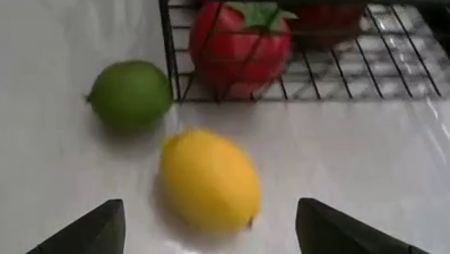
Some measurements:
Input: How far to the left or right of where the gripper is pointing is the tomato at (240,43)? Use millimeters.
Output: right: 30
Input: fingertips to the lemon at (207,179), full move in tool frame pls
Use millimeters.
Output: right: 6, down: 30, forward: 93
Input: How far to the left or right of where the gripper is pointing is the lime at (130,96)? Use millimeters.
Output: left: 41
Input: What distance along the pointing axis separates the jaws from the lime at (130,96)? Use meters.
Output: 0.137
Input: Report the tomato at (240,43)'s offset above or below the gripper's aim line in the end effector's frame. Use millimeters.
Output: up: 39
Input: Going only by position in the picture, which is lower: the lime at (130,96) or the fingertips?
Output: The fingertips
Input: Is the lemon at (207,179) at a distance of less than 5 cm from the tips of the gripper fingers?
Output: No
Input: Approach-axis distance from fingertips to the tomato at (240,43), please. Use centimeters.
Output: 15.5
